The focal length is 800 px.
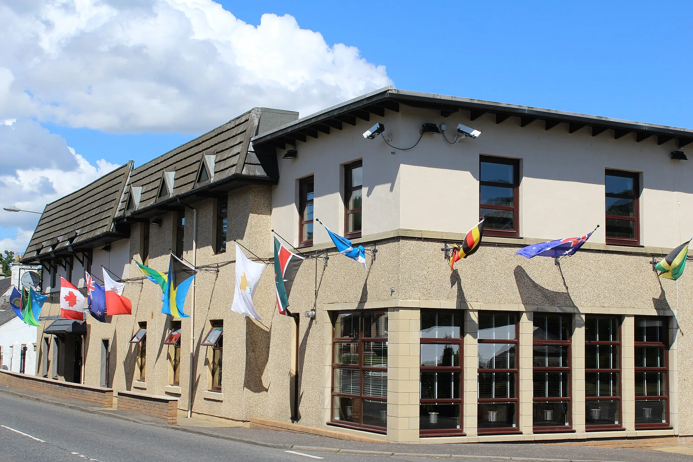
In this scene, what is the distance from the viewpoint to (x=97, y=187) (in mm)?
32375

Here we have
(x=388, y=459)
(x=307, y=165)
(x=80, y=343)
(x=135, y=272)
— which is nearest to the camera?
(x=388, y=459)

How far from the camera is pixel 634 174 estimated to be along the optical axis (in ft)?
58.9

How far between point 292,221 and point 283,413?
458cm

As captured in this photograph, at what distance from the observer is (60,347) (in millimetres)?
36000

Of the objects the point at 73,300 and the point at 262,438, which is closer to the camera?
the point at 262,438

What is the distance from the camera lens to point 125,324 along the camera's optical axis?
92.0 feet

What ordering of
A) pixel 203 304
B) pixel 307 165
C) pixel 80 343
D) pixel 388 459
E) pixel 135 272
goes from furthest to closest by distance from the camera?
pixel 80 343 > pixel 135 272 > pixel 203 304 > pixel 307 165 > pixel 388 459

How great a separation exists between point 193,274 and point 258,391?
3.52 m

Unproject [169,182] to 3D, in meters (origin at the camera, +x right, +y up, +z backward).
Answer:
(-5.28, 1.45, -23.67)

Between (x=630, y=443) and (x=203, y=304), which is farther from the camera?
(x=203, y=304)

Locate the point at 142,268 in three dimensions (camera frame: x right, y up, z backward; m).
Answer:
(-5.58, -1.04, -21.75)

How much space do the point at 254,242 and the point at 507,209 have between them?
257 inches

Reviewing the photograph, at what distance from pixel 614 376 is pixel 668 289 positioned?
2.41 metres

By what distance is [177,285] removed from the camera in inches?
805

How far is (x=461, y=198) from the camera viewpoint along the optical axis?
15984 mm

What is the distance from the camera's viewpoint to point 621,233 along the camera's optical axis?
17.6 m

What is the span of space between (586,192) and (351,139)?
17.1 ft

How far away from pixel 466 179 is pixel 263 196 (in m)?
6.02

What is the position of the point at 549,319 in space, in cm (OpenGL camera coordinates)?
(425, -185, -1669)

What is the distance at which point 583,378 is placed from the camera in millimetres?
16578

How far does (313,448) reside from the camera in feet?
48.1

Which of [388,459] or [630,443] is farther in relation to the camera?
[630,443]
